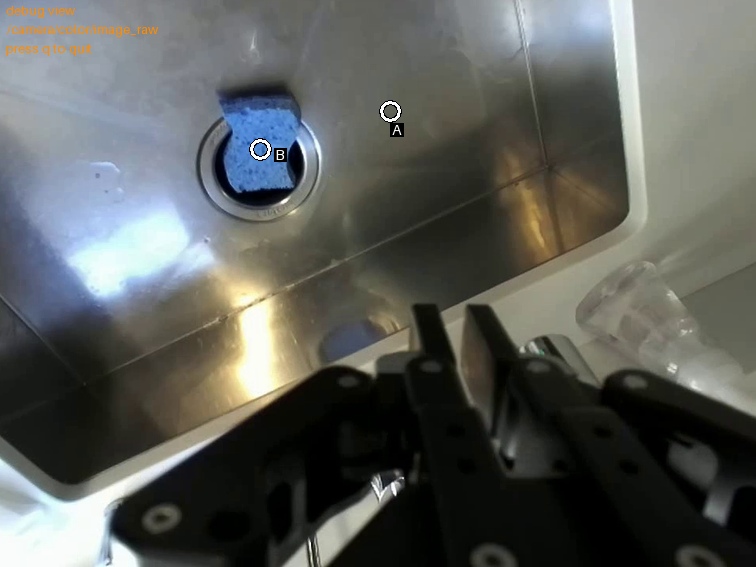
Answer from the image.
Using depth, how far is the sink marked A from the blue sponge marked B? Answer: The actual distance between the sink marked A and the blue sponge marked B is close to 132 mm.
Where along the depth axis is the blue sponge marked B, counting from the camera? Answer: Measured from the camera, the blue sponge marked B is 550 mm away.
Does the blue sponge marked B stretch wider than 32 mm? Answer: Yes.
